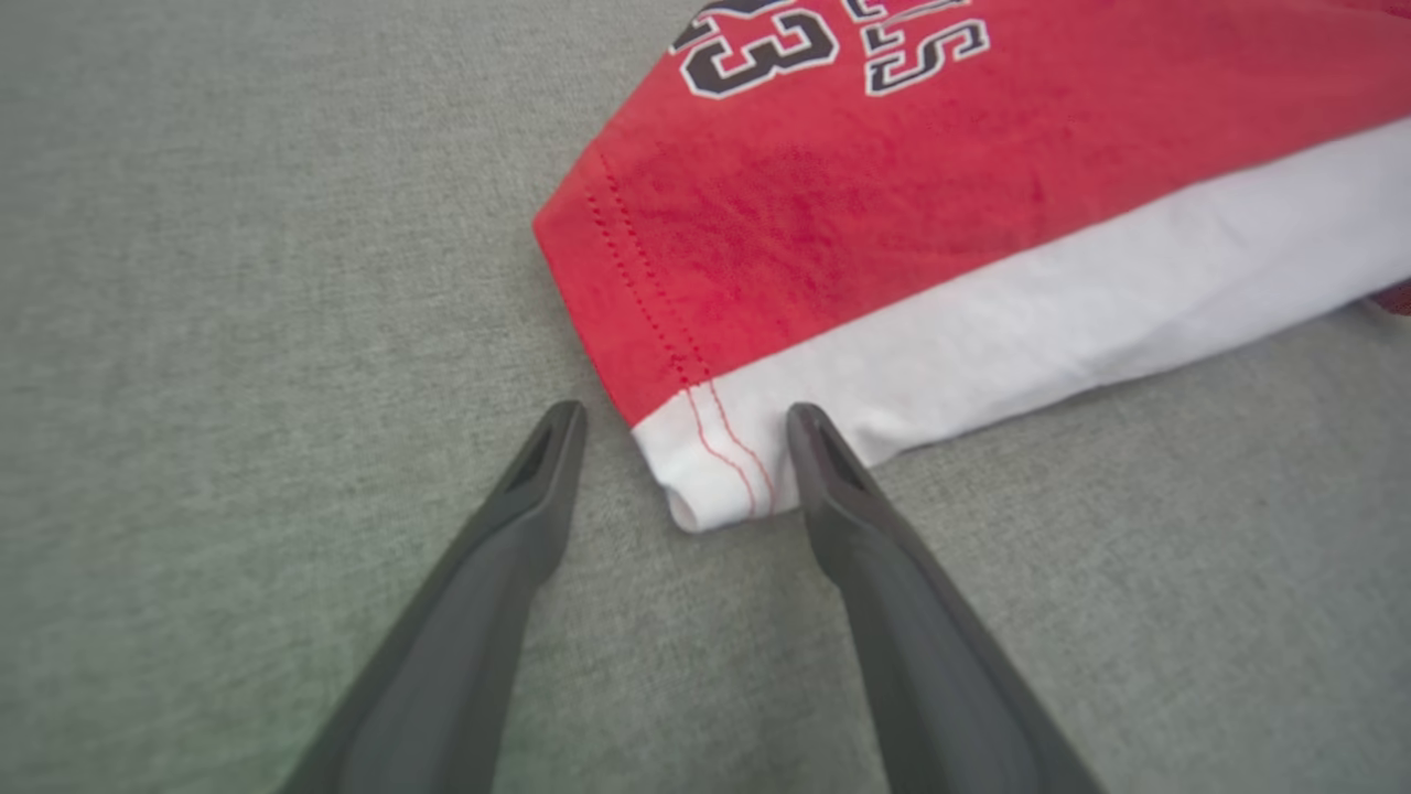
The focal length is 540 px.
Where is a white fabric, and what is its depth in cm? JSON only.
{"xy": [1275, 240], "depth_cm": 9.9}
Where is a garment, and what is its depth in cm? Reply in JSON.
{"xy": [923, 213], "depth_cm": 10.4}
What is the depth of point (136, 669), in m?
0.073
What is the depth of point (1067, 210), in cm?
10.3
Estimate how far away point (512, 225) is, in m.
0.122
